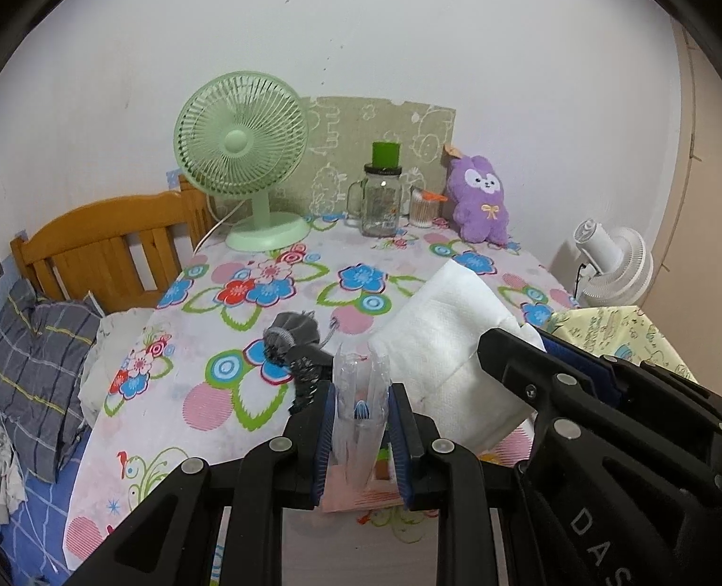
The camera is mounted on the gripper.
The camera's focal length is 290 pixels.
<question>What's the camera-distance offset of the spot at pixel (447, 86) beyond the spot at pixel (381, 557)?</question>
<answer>37.8 cm</answer>
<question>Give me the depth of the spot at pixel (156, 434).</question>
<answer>20.4 cm</answer>
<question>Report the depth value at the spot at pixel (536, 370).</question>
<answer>8.0 cm</answer>
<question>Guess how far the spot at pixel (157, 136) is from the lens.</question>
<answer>48.7 cm</answer>
